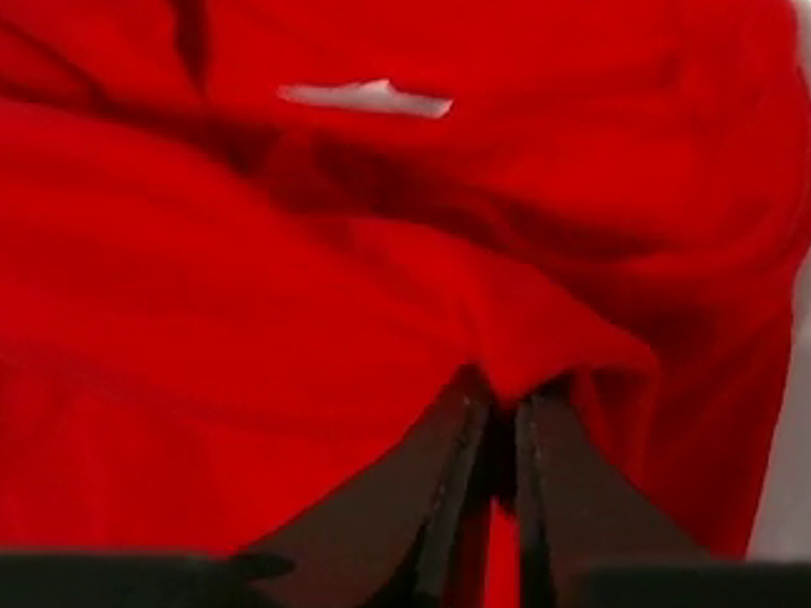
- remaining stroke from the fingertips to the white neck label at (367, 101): 3.4 in.
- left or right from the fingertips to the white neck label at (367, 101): Left.
